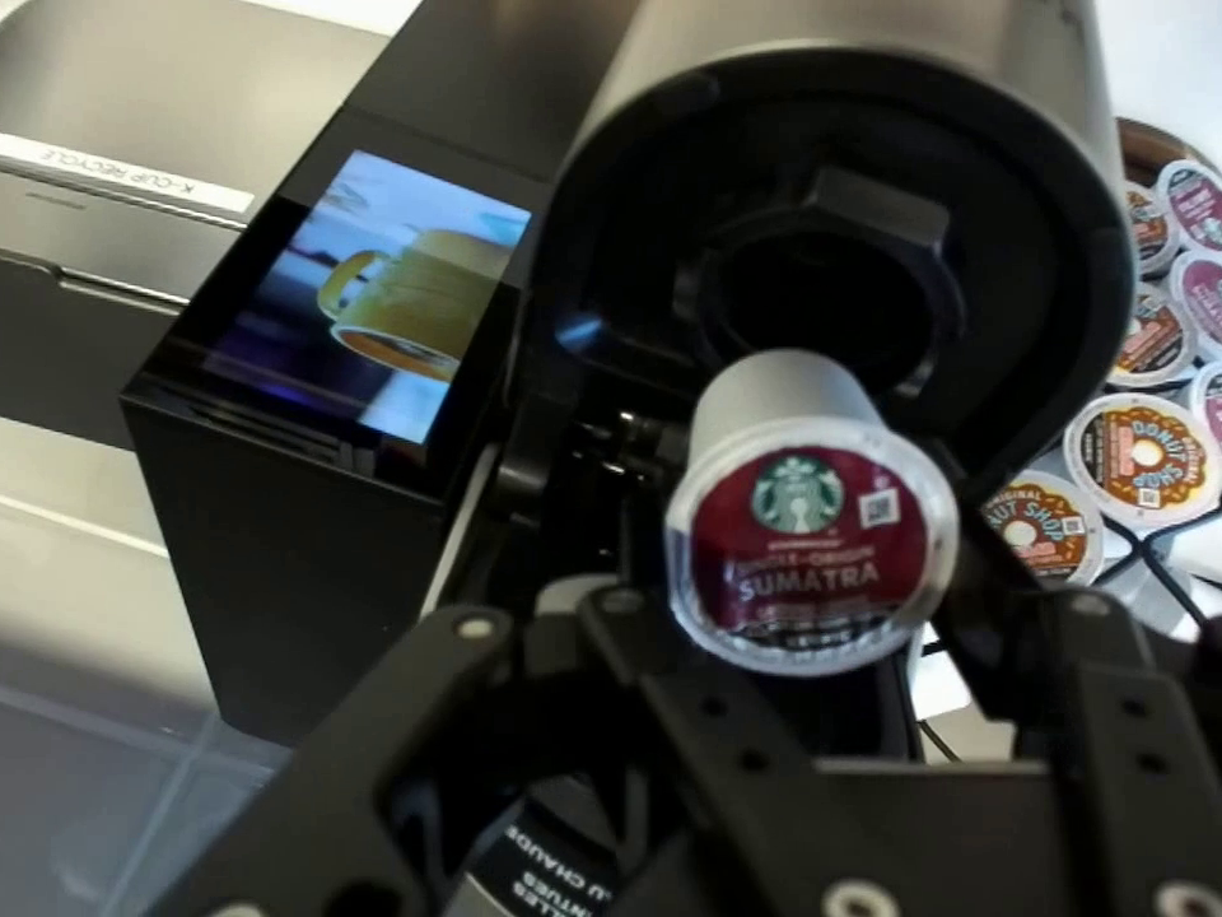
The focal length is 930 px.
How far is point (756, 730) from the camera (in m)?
0.09
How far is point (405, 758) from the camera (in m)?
0.09
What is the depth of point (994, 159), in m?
0.16
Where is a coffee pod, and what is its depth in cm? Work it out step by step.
Pixel: (811, 511)
Opposite edges: (681, 482), (953, 560)
Size in the image = √((953 − 681)² + (560 − 482)²) = 283 px
True size ≈ 4.5 cm
Distance = focal length × true size / size in the image = 930 × 4.5 / 283 = 14.8 cm
